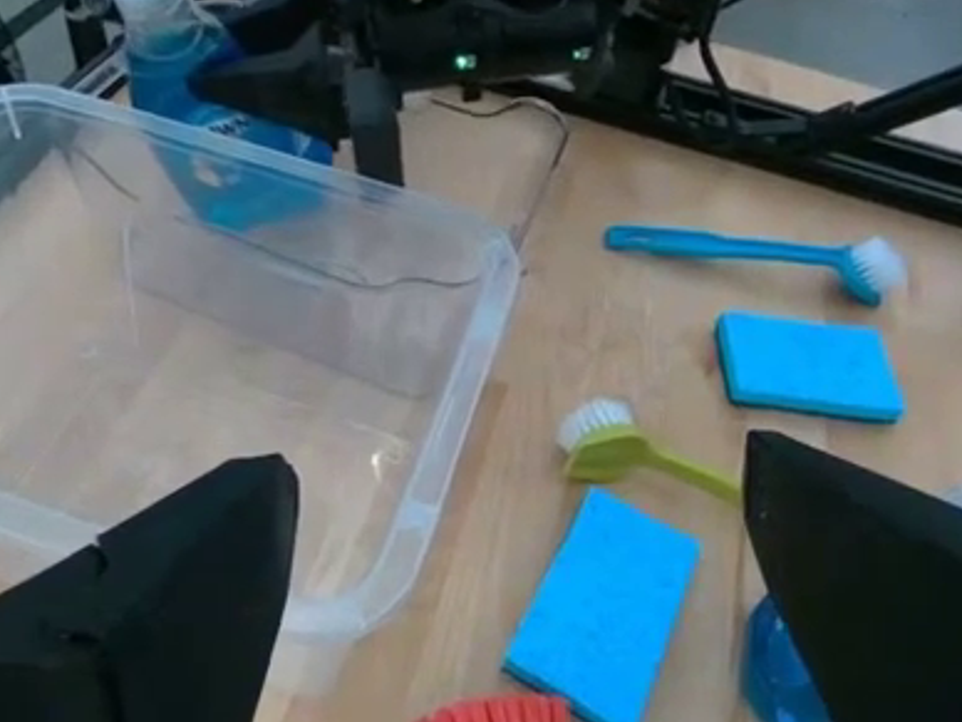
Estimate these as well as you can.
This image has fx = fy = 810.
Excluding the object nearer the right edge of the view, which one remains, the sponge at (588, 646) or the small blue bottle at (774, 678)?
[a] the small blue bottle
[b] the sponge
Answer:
[b] the sponge
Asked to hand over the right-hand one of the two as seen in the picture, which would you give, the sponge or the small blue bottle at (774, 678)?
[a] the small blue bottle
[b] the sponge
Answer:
[a] the small blue bottle
